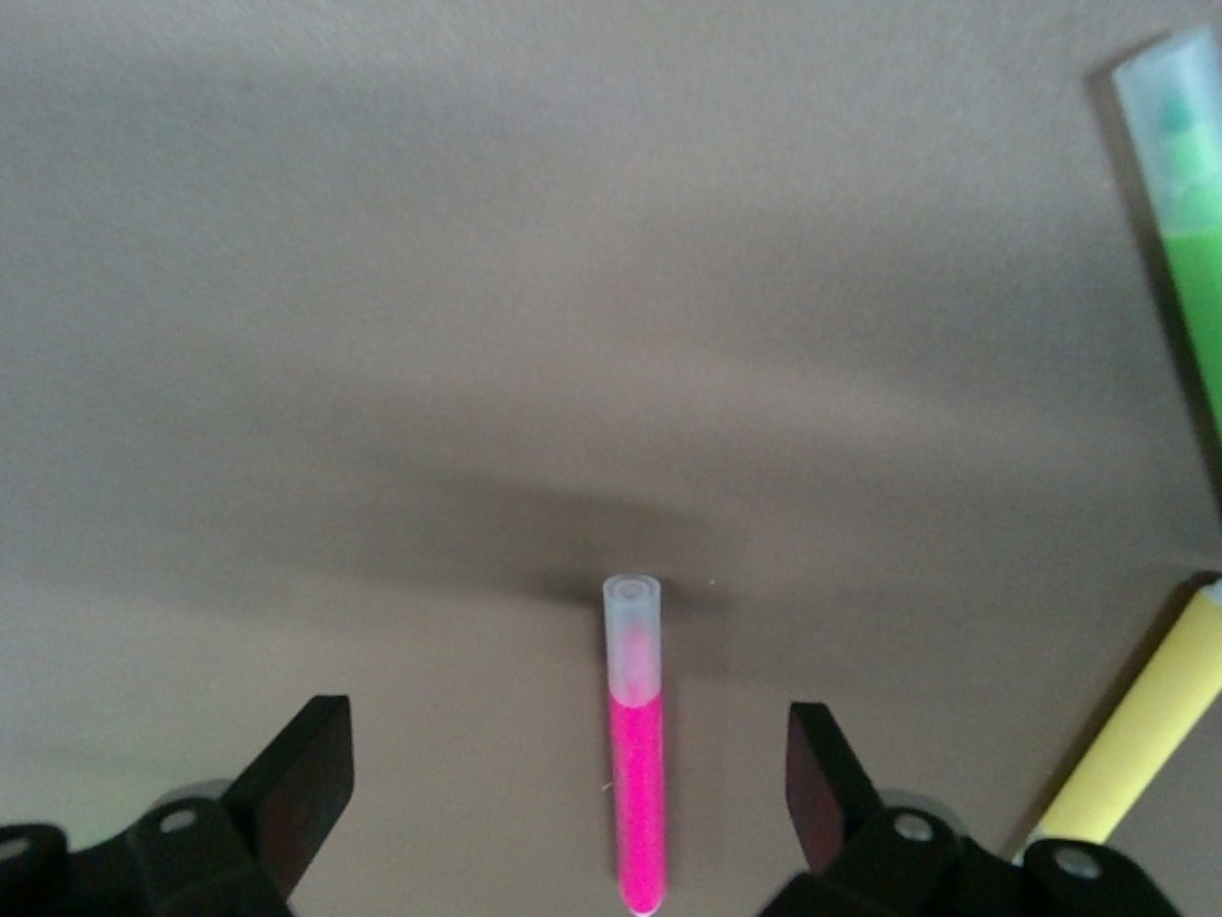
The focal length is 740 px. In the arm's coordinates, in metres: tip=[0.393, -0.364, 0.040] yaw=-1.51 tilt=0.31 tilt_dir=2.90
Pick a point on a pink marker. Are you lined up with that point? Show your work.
Pink marker: at (631, 597)
Spot straight below the gripper: (596, 620)
Error right in the picture: about 0.011 m
Error up in the picture: about 0.010 m
Picture right, in the arm's axes = (cos(yaw), sin(yaw)) = (cos(-1.51), sin(-1.51)) = (0.061, -0.998)
Picture up, in the arm's axes = (-sin(yaw), cos(yaw)) = (0.998, 0.061)
Move = error right * picture right + error up * picture up = 0.011 * (0.061, -0.998) + 0.010 * (0.998, 0.061) = (0.011, -0.010) m
Target = tip + move = (0.393, -0.364) + (0.011, -0.010) = (0.404, -0.374) m
Length of the move = sqrt(0.011^2 + (-0.010)^2) = 0.015 m
Lined up (within 0.02 m)? 0.015 < 0.02, so yes
